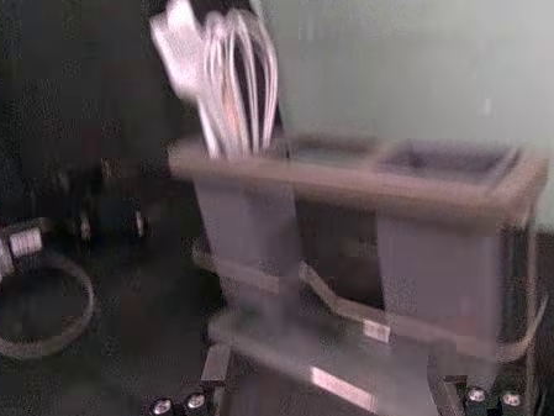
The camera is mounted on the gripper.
(1) For this image, is point (140, 259) less than 100 cm away from the camera?
Solution: Yes.
(2) Please tell me whether point (63, 395) or point (33, 119) is farther from the camera. Reply in plain English.
Solution: Point (33, 119) is farther.
(3) How far into the scene is point (438, 231), counting from the camera? Reply in plain English.
Solution: It's roughly 22.8 cm from the lens.
(4) how far away is point (95, 347) from the camera in this shot
Reply in plain English.
Solution: Roughly 42.7 cm.
(5) What's the camera's distance to point (164, 357)? Reply in plain English.
Solution: Roughly 39.9 cm.
(6) What's the camera's distance to point (49, 83)? Reply in plain English.
Solution: The camera is 79.9 cm from point (49, 83).
(7) Distance of point (140, 259) relative to point (95, 347)? Reply in plain English.
Solution: Estimated: 14.2 cm.
(8) Point (438, 231) and point (164, 357): distance? Reply in plain English.
Solution: 26.2 cm or so.
